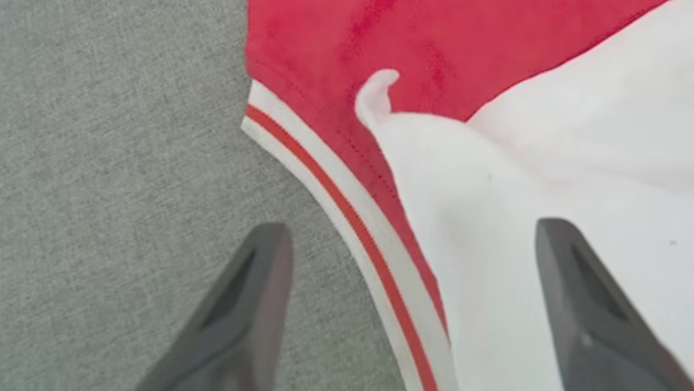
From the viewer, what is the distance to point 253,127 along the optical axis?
0.662ft

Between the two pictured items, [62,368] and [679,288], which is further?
[62,368]

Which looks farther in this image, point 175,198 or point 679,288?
point 175,198

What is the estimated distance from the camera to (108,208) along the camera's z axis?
218 mm

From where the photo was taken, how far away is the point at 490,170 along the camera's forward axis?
0.501 feet

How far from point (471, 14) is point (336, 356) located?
110mm

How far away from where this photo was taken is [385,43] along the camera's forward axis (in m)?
0.19

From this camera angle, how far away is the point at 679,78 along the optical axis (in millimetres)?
157

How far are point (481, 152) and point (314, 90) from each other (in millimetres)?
62

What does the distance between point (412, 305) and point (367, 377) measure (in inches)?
0.92

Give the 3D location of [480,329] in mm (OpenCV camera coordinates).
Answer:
(31, 31, 147)

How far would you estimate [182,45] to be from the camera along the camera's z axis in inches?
8.89

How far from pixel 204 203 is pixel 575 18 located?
13.0cm

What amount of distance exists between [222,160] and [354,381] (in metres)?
0.08

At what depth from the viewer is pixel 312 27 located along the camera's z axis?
0.644 ft

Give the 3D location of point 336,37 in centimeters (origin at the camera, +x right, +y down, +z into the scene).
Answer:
(-0.3, -5.0, 19.3)

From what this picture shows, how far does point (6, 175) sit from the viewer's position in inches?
9.32

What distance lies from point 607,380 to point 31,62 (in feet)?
0.80

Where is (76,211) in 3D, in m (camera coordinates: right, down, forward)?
(-0.091, 0.005, 0.223)

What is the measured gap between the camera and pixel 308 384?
0.18 m
